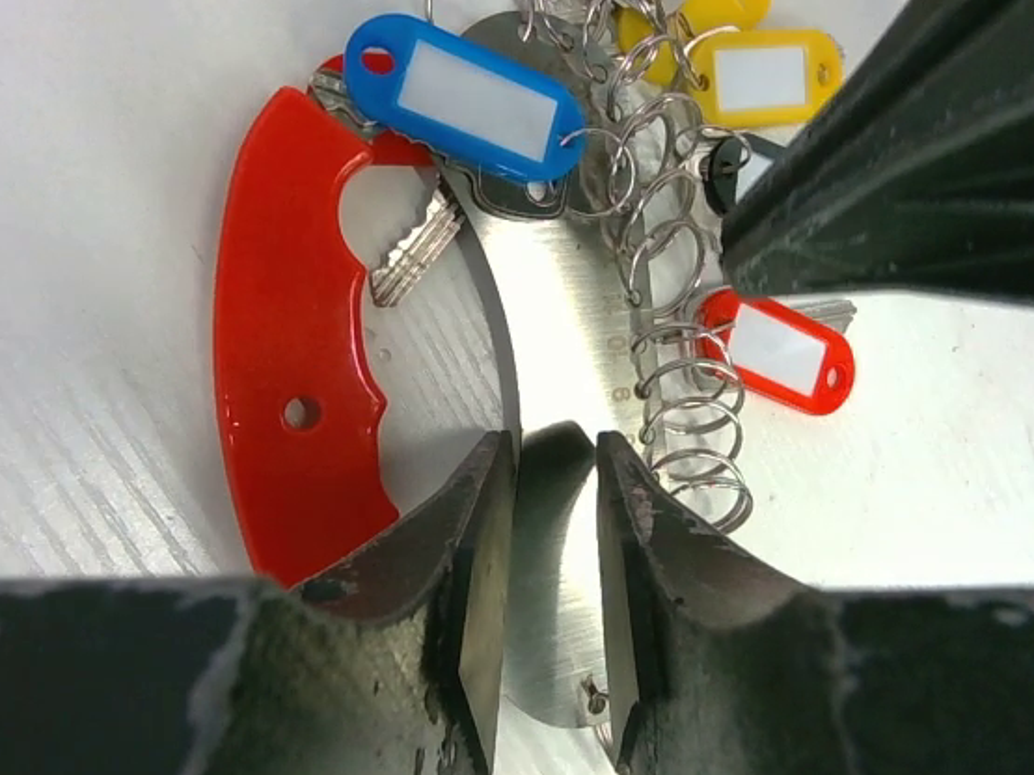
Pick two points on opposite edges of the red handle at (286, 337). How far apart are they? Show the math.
Real size ≈ 2.5 cm
Opposite edges: (214, 342), (361, 332)
Apparent size = sqrt((361 - 214)^2 + (342 - 332)^2) = 147 px
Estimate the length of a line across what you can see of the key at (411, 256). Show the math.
Real size ≈ 2.7 cm
Opposite edges: (378, 304), (456, 195)
Apparent size = sqrt((456 - 378)^2 + (304 - 195)^2) = 134 px
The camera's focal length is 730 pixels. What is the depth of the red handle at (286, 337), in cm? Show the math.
Depth = focal length * real size / apparent size = 730 * 2.5 / 147 = 12.4 cm
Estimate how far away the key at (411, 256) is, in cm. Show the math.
Depth = focal length * real size / apparent size = 730 * 2.7 / 134 = 14.7 cm
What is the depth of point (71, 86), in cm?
12.3
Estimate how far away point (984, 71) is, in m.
0.084
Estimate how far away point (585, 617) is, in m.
0.156
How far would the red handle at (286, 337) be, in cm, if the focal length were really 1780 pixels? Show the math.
Depth = focal length * real size / apparent size = 1780 * 2.5 / 147 = 30.3 cm
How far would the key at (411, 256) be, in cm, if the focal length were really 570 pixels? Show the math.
Depth = focal length * real size / apparent size = 570 * 2.7 / 134 = 11.5 cm
